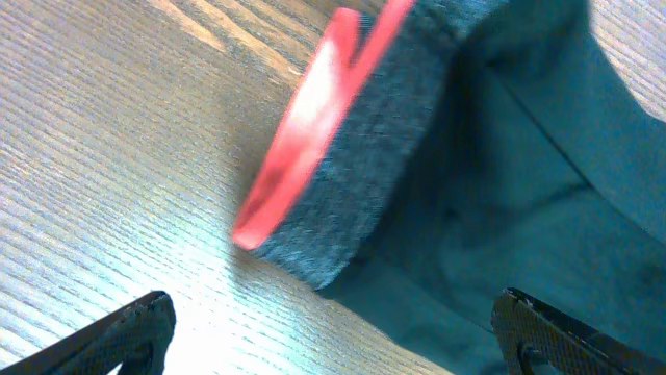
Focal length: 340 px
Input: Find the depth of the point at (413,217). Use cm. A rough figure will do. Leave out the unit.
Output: 19
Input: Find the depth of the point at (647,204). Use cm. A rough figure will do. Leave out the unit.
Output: 21
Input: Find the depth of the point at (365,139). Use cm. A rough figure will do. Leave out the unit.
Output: 18
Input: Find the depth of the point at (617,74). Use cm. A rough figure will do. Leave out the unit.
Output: 22
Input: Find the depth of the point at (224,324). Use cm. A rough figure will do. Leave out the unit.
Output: 17
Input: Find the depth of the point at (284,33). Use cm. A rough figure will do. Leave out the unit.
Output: 19
